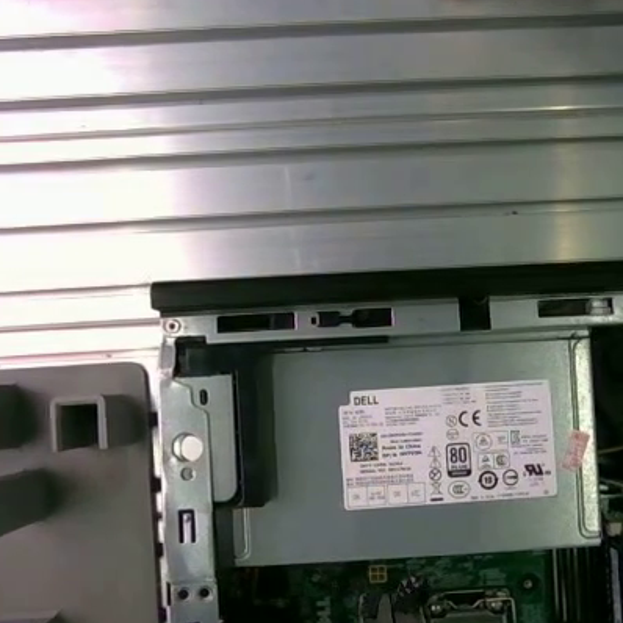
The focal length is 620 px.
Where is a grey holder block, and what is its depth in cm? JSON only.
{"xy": [100, 421], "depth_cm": 33.3}
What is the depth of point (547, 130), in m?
0.389
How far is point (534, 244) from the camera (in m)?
0.387
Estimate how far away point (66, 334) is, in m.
0.379
